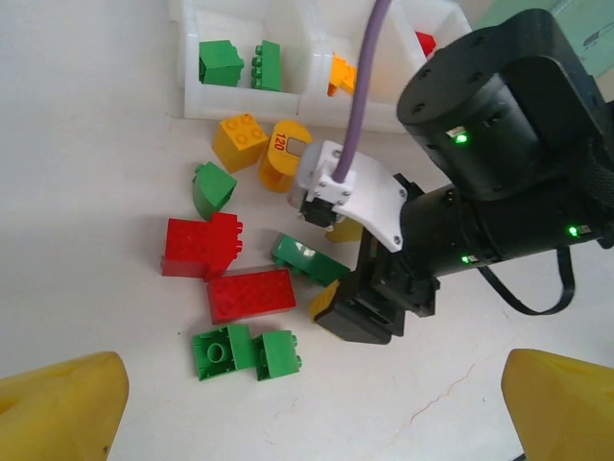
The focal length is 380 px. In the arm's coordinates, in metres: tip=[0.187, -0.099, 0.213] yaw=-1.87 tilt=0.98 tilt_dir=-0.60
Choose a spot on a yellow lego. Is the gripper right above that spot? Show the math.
Yellow lego: pixel (240, 144)
Going straight down, the gripper lands at: (198, 403)
Error right in the image ≈ 0.005 m
Error up in the image ≈ 0.197 m
Image right, in the arm's axes = (cos(yaw), sin(yaw)) = (cos(-1.87), sin(-1.87)) = (-0.295, -0.956)
Image up, in the arm's axes = (-sin(yaw), cos(yaw)) = (0.956, -0.295)
Move = error right · image right + error up · image up = 0.005 · (-0.295, -0.956) + 0.197 · (0.956, -0.295) = (0.187, -0.063) m
Goal = tip + move = (0.187, -0.099) + (0.187, -0.063) = (0.374, -0.162) m
Distance to move = √(0.187² + (-0.063)²) = 0.197 m
Lined up (within 0.02 m)? 0.197 ≥ 0.02, so no
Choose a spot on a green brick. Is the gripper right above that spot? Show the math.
Green brick: pixel (214, 186)
Going straight down, the gripper lands at: (198, 403)
Error right in the image ≈ -0.010 m, ignoring height (the point only appears right of the landing spot because of the viewpoint)
Error up in the image ≈ 0.156 m
Image right, in the arm's axes = (cos(yaw), sin(yaw)) = (cos(-1.87), sin(-1.87)) = (-0.295, -0.956)
Image up, in the arm's axes = (-sin(yaw), cos(yaw)) = (0.956, -0.295)
Move = error right · image right + error up · image up = -0.010 · (-0.295, -0.956) + 0.156 · (0.956, -0.295) = (0.152, -0.036) m
Goal = tip + move = (0.187, -0.099) + (0.152, -0.036) = (0.339, -0.135) m
Distance to move = √(0.152² + (-0.036)²) = 0.156 m
Lined up (within 0.02 m)? 0.156 ≥ 0.02, so no
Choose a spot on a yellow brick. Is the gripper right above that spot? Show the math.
Yellow brick: pixel (348, 230)
Going straight down, the gripper lands at: (198, 403)
Error right in the image ≈ 0.110 m
Error up in the image ≈ 0.141 m
Image right, in the arm's axes = (cos(yaw), sin(yaw)) = (cos(-1.87), sin(-1.87)) = (-0.295, -0.956)
Image up, in the arm's axes = (-sin(yaw), cos(yaw)) = (0.956, -0.295)
Move = error right · image right + error up · image up = 0.110 · (-0.295, -0.956) + 0.141 · (0.956, -0.295) = (0.102, -0.147) m
Goal = tip + move = (0.187, -0.099) + (0.102, -0.147) = (0.289, -0.246) m
Distance to move = √(0.102² + (-0.147)²) = 0.179 m
Lined up (within 0.02 m)? 0.179 ≥ 0.02, so no
